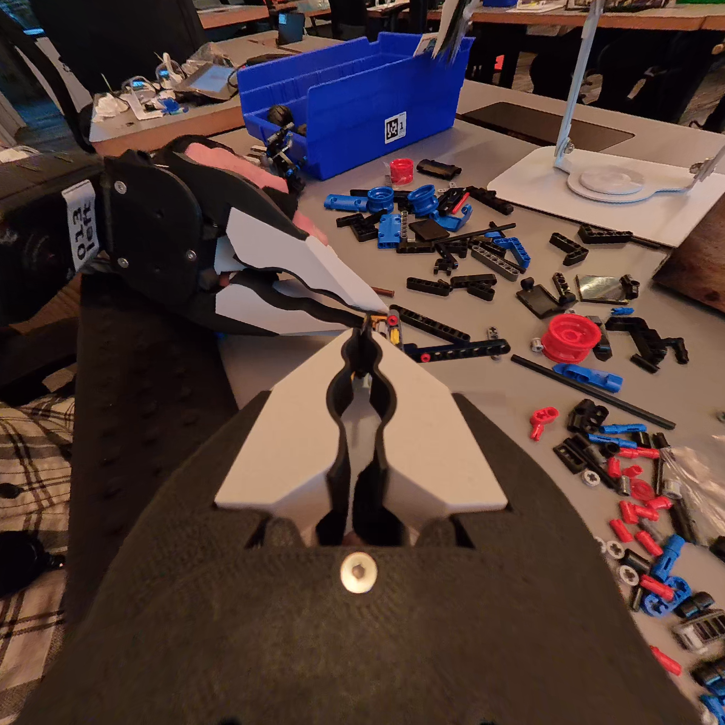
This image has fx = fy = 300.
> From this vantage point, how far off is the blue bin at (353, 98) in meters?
0.379 m
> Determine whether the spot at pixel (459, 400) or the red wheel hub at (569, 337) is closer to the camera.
the spot at pixel (459, 400)
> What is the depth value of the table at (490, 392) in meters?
0.207 m
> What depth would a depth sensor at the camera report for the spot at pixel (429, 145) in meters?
0.475 m
